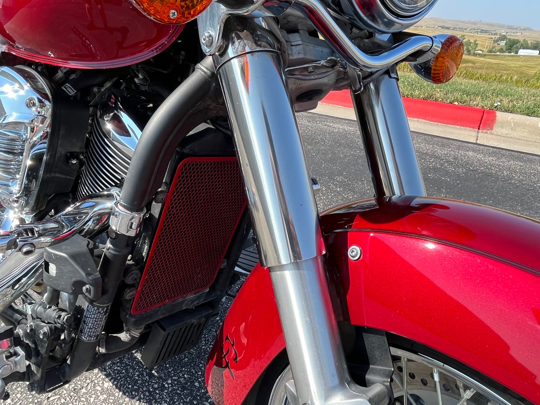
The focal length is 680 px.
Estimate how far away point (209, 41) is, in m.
0.881
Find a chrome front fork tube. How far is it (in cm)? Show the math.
Pixel: (387, 139)
Edges: (372, 81), (402, 194)
Size in the image = √((402 - 372)² + (194 - 81)²) = 117 px
True size ≈ 19.2 cm
Depth = focal length × true size / size in the image = 680 × 19.2 / 117 = 111.6 cm
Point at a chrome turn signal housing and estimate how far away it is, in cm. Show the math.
Pixel: (441, 60)
Edges: (425, 80), (459, 38)
Size in the image = √((459 - 425)² + (80 - 38)²) = 54 px
True size ≈ 8.4 cm
Depth = focal length × true size / size in the image = 680 × 8.4 / 54 = 105.8 cm
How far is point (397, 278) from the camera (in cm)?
88.7
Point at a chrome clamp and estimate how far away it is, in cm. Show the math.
Pixel: (126, 220)
Edges: (112, 214), (140, 226)
Size in the image = √((140 - 112)² + (226 - 214)²) = 30 px
True size ≈ 4.7 cm
Depth = focal length × true size / size in the image = 680 × 4.7 / 30 = 106.5 cm
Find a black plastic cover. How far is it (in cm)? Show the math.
Pixel: (175, 335)
Edges: (142, 360), (211, 308)
Size in the image = √((211 - 142)² + (360 - 308)²) = 86 px
True size ≈ 16.1 cm
Depth = focal length × true size / size in the image = 680 × 16.1 / 86 = 127.3 cm
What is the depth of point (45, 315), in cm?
118.5
